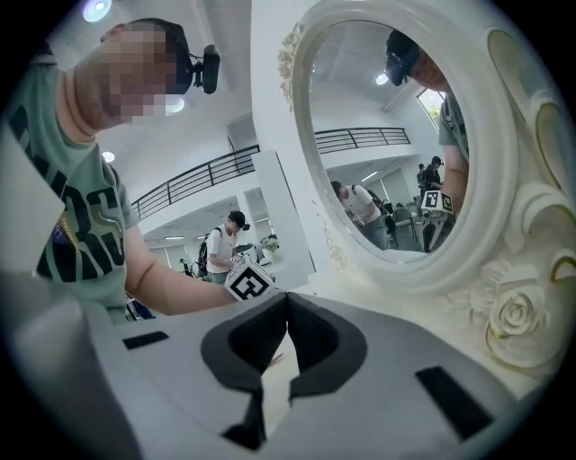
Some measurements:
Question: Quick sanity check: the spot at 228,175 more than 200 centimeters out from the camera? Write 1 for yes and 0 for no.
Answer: 1

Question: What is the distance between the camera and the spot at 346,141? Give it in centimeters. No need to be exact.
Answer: Roughly 362 centimeters from the viewpoint.

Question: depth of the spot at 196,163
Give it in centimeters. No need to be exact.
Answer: Roughly 341 centimeters.

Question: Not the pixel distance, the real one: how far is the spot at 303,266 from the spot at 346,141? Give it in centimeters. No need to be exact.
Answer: Just about 424 centimeters.

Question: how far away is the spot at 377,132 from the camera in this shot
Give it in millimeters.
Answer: Approximately 3669 millimeters.

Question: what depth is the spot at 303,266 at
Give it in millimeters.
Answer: That's 1255 millimeters.

